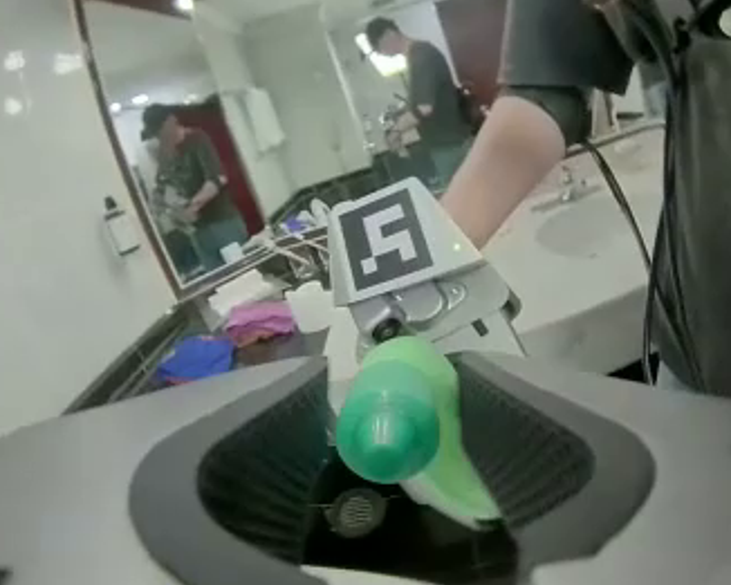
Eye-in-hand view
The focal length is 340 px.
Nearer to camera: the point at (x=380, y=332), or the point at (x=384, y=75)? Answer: The point at (x=380, y=332)
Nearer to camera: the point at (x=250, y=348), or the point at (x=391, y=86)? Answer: The point at (x=250, y=348)
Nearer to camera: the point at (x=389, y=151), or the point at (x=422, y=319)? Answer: The point at (x=422, y=319)
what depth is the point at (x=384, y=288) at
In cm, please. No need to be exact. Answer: 21 cm
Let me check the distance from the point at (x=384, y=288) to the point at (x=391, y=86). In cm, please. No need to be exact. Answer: 241 cm
